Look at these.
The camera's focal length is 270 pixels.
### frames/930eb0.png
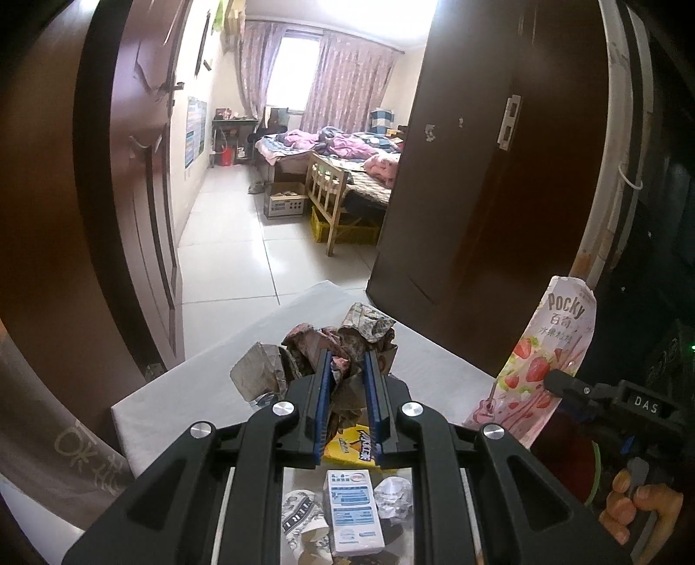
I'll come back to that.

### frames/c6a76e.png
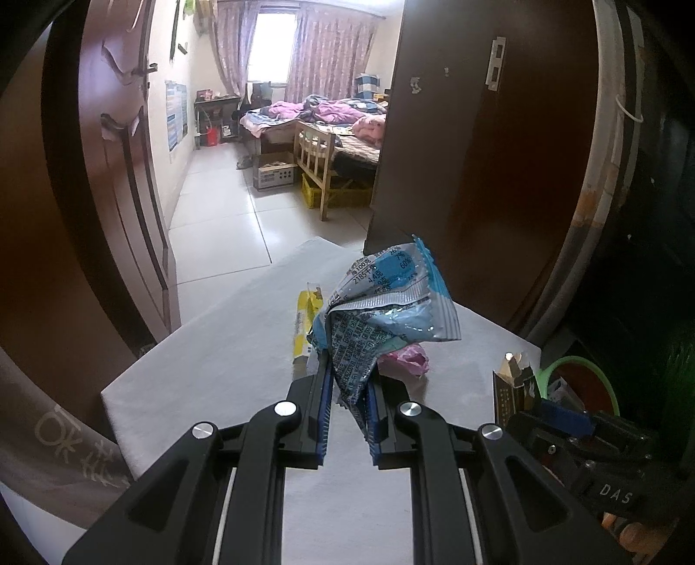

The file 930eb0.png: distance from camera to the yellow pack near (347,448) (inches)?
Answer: 11.4
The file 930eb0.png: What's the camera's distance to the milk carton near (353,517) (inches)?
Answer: 7.9
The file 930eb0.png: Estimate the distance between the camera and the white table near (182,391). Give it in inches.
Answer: 12.7
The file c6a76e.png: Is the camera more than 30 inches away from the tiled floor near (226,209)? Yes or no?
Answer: Yes.
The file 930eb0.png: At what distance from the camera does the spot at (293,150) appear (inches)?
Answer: 81.6
